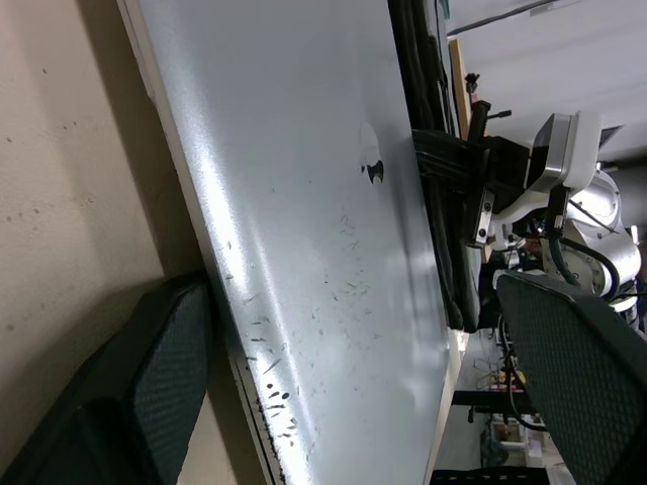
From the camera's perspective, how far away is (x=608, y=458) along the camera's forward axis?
0.204 feet

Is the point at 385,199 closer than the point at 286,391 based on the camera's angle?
No

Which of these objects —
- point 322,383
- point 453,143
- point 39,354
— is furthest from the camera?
point 453,143

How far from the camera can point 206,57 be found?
0.266ft

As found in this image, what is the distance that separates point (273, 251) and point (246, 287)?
0.040 ft

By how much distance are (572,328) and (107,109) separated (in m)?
0.099

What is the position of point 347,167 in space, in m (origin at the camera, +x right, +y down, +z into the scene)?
(0.008, -0.026, 0.135)

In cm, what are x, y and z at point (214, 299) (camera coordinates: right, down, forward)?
(-2.3, 1.2, 8.3)

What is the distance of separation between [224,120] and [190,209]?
0.066 ft

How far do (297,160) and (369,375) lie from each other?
7.4cm

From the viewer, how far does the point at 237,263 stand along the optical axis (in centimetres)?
8.4

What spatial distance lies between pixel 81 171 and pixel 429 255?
0.677ft

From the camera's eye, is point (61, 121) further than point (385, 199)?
No

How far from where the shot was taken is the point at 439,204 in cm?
28.5

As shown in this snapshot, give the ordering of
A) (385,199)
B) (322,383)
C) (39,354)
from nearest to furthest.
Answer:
(39,354), (322,383), (385,199)

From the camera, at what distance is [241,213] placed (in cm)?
8.6

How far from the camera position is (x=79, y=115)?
77 mm

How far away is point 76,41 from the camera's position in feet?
0.253

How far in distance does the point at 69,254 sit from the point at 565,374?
9.4 cm

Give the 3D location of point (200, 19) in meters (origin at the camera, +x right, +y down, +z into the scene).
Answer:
(-0.025, -0.045, 0.080)

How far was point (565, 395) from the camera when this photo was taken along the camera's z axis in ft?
0.237

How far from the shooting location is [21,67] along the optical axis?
69 mm
